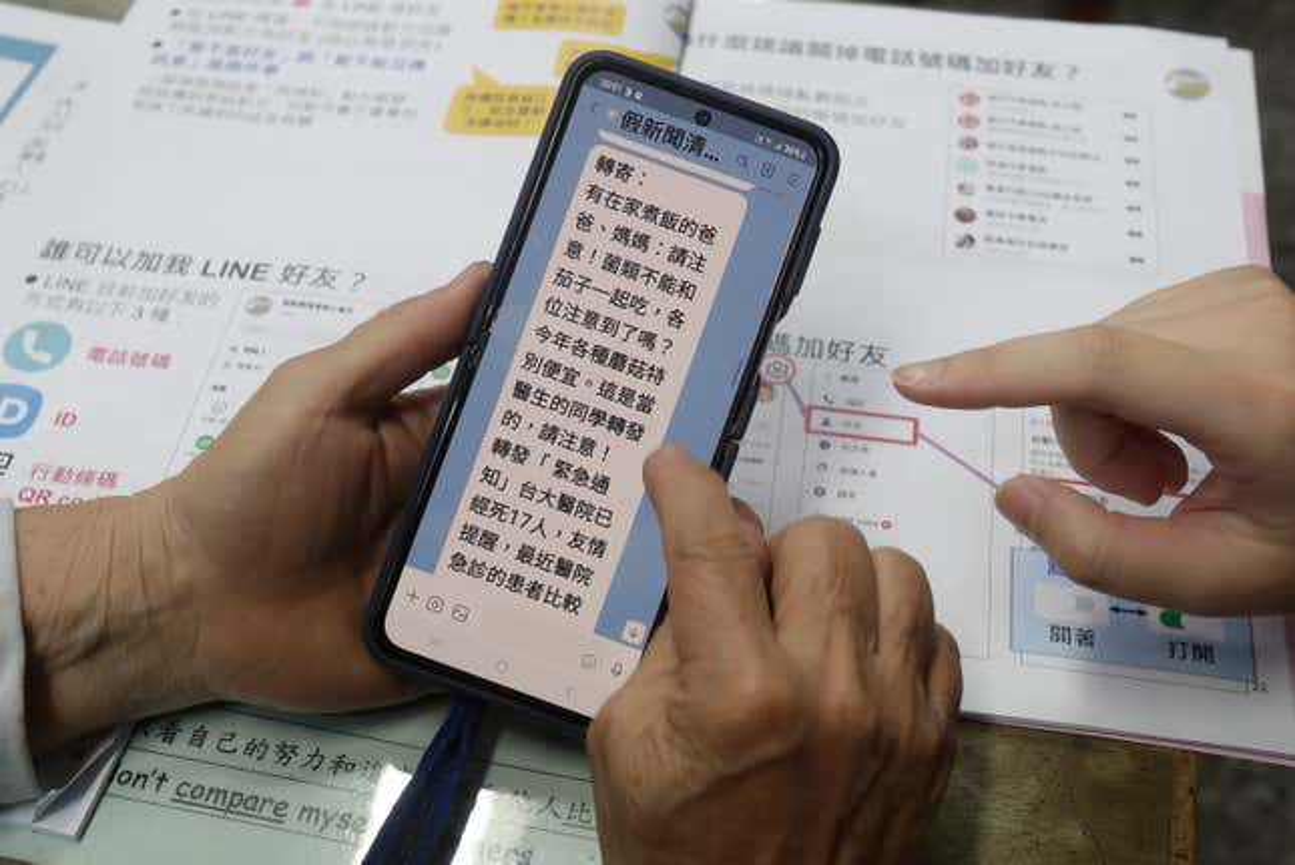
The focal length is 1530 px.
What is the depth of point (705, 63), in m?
0.51
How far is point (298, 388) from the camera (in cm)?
40.5
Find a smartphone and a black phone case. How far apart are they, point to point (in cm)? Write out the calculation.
Smartphone: at (595, 384), depth ~ 39.7 cm
Black phone case: at (484, 324), depth ~ 40.0 cm
Gap in the image plane ~ 3.3 cm
Depth gap = 40.0 - 39.7 = 0.3 cm
Distance = sqrt(gap in the image plane**2 + depth gap**2) = sqrt(3.3**2 + 0.3**2) = 3.3 cm
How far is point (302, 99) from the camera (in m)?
0.51
